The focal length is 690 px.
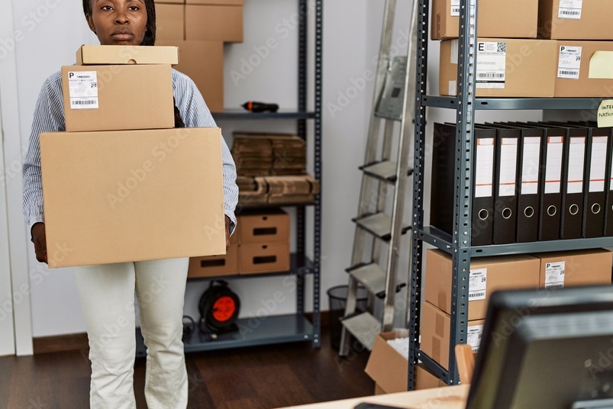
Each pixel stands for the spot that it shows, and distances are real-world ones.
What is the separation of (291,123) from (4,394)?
185cm

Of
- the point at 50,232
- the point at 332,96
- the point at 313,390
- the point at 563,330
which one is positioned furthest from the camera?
the point at 332,96

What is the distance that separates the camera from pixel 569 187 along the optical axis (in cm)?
213

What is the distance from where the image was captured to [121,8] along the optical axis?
2040 mm

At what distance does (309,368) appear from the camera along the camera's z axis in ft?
10.7

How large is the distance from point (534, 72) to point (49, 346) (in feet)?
8.73

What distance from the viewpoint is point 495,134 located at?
202 centimetres

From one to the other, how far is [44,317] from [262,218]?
120 centimetres

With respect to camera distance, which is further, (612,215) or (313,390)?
(313,390)

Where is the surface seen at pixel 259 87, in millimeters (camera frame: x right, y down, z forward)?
(-246, -609, 3582)

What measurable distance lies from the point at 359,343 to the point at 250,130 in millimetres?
1235

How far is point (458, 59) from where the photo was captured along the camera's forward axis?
6.52 ft

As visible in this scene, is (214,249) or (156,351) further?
(156,351)

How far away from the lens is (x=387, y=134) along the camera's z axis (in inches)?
132

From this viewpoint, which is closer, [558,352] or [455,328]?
[558,352]

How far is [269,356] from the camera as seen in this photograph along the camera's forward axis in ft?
11.2

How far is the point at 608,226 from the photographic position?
7.19 ft

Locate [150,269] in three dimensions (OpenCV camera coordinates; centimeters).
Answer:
(-48, 20, 211)

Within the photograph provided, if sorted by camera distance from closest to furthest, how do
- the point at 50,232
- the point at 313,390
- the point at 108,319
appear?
the point at 50,232 → the point at 108,319 → the point at 313,390

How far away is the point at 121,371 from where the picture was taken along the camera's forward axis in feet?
6.86

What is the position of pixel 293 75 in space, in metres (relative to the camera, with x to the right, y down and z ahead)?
(-0.07, -0.68, 3.63)

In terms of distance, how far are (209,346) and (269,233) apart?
24.2 inches

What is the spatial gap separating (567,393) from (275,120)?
2848mm
